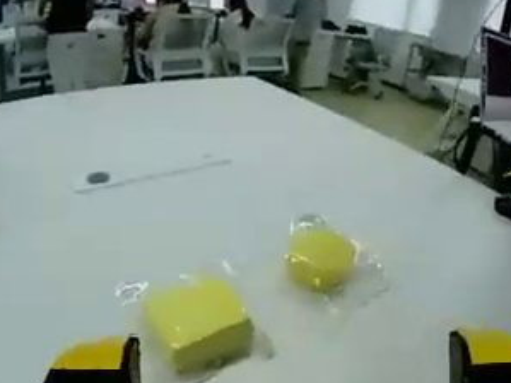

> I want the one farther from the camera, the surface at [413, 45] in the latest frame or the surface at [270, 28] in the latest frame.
surface at [413, 45] in the latest frame
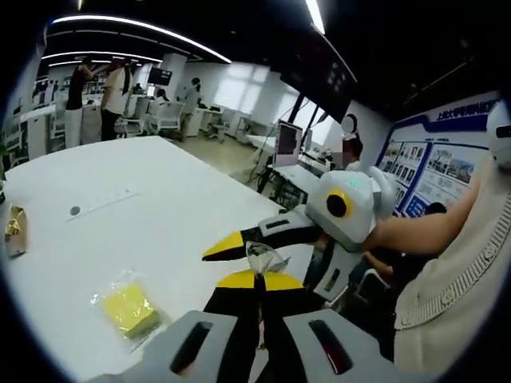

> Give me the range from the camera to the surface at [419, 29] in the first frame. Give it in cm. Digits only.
432
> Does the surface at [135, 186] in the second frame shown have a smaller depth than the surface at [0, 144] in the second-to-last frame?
yep
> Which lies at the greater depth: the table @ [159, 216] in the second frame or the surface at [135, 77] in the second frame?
surface at [135, 77] in the second frame
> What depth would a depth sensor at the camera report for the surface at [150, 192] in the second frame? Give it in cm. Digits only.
50
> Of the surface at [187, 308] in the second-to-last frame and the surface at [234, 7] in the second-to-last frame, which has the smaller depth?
surface at [187, 308] in the second-to-last frame
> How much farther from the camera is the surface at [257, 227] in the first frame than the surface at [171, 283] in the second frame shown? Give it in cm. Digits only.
23
